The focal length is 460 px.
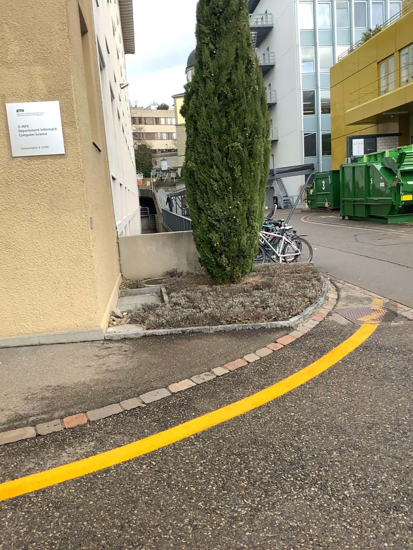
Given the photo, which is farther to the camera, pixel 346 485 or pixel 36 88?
pixel 36 88

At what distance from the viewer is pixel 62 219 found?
4.65m

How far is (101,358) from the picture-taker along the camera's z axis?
14.1ft

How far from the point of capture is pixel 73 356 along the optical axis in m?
4.37

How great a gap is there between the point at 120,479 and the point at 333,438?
4.32 ft

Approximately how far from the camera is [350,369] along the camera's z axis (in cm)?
388

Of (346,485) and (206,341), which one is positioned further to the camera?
(206,341)

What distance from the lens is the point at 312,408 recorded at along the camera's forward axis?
3.25 metres

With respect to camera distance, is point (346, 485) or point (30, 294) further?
point (30, 294)

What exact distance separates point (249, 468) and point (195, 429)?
528 mm

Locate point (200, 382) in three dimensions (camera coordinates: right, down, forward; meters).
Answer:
(-0.05, 0.94, 3.78)

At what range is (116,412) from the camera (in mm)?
3289

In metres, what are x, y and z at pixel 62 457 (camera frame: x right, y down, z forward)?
(-0.86, 1.13, 2.73)

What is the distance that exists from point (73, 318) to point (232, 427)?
2.43 meters

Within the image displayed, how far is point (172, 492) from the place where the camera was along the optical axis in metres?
2.40

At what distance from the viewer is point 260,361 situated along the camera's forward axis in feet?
13.7

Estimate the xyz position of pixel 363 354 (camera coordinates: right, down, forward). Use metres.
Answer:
(1.44, 0.78, 4.18)

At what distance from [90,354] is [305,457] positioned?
2.47 meters

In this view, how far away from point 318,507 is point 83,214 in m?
3.52

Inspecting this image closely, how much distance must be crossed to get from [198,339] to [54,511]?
2644 millimetres

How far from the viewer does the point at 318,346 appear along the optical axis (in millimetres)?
4461
